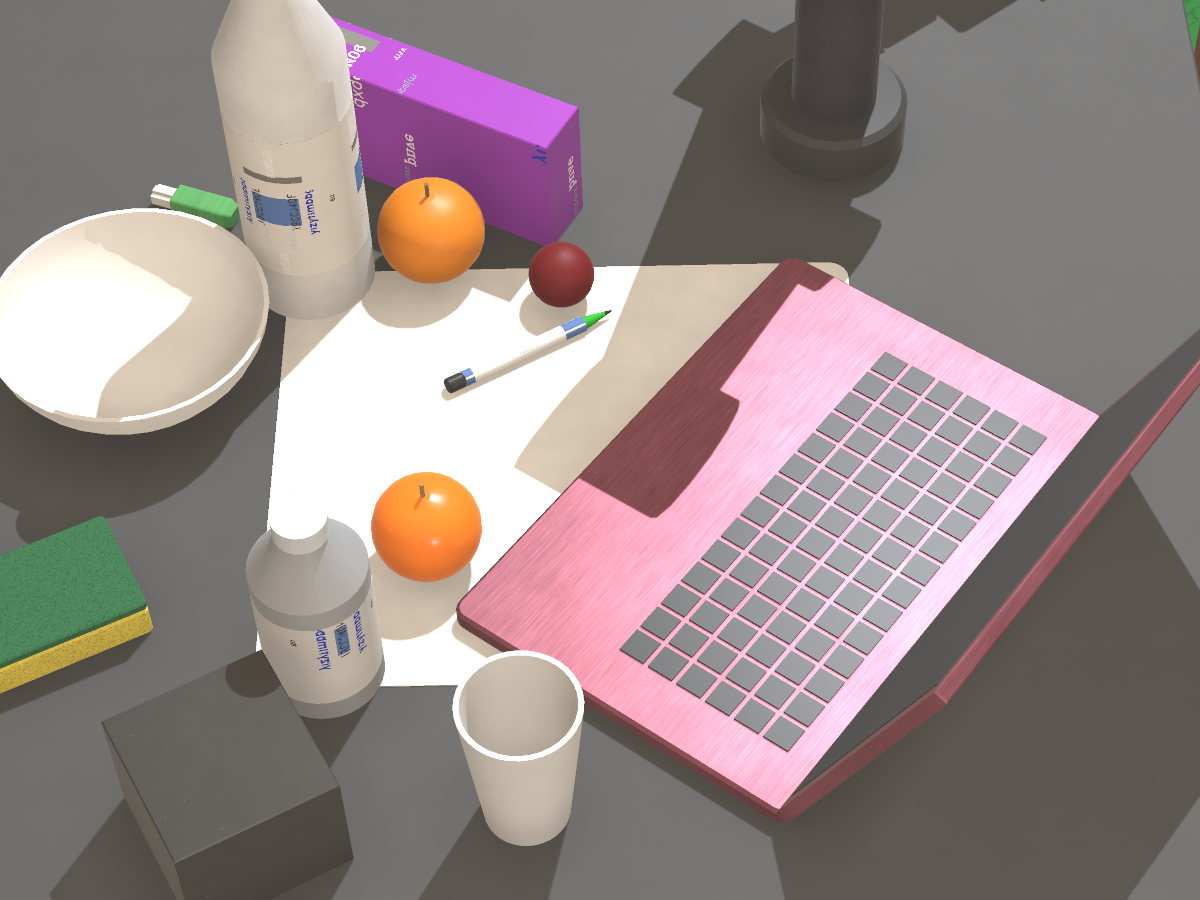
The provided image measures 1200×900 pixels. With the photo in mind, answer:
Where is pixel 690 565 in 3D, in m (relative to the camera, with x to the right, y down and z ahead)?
(0.050, 0.064, 1.496)

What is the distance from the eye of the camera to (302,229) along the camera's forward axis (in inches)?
61.85

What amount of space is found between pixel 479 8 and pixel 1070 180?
1.359 ft

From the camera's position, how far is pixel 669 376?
1.598 metres

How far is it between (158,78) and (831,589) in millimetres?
602

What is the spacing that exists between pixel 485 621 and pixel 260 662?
0.144 meters

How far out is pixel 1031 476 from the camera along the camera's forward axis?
1.529m

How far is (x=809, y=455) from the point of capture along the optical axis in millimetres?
1541

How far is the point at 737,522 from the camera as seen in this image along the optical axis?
4.963 ft

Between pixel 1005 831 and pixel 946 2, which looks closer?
pixel 1005 831

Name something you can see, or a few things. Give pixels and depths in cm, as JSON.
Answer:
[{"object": "plug", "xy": [197, 204], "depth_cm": 167.8}, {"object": "pen", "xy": [521, 352], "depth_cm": 160.1}]

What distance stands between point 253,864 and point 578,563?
0.862ft

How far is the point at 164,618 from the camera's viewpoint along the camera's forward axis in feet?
4.914

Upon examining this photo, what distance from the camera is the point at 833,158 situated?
167.5 centimetres

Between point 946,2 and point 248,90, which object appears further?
point 946,2

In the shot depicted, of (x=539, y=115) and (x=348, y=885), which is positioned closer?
(x=348, y=885)

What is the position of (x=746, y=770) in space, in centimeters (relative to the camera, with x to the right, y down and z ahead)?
(7.7, 16.9, 141.2)

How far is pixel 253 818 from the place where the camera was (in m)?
1.330
